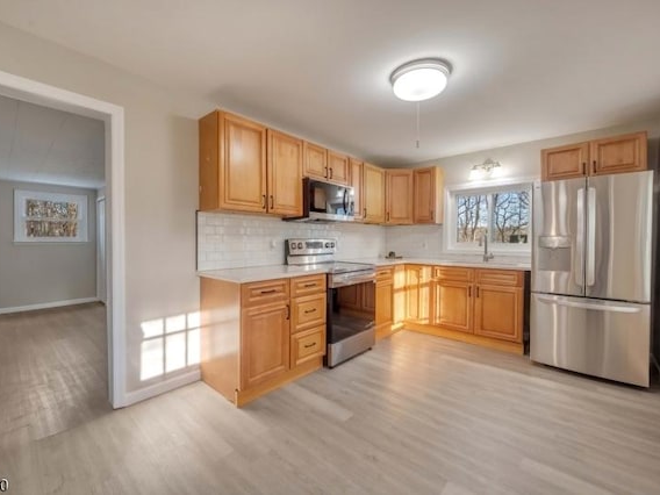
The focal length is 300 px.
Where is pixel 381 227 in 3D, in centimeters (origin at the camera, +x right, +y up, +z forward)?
(84, 33, 506)

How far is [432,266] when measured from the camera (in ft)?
12.9

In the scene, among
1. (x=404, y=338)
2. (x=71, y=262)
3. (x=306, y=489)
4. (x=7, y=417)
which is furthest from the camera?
(x=71, y=262)

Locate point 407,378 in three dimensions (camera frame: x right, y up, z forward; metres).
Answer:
(0.67, -1.16, 2.73)

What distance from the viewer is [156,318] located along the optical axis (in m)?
2.33

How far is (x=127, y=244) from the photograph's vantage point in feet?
7.13

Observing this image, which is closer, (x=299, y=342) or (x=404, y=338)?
(x=299, y=342)

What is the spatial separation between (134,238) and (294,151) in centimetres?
163

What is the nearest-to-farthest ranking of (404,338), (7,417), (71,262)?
1. (7,417)
2. (404,338)
3. (71,262)

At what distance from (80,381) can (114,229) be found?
146 cm

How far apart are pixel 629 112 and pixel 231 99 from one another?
145 inches

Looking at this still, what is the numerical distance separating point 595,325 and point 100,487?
372 centimetres

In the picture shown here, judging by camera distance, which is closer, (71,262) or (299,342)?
(299,342)

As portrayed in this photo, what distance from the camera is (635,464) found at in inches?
68.3

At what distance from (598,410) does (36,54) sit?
444cm

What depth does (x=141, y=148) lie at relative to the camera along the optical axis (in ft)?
7.39

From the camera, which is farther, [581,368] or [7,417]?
[581,368]

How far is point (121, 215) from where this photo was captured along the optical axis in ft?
6.99

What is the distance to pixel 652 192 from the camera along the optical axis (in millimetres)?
2569

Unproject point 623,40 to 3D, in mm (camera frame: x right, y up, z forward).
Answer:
(1746, 1240, 1899)

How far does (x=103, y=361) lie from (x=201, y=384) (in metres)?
1.23

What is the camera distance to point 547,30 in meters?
1.80

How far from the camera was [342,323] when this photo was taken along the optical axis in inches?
119
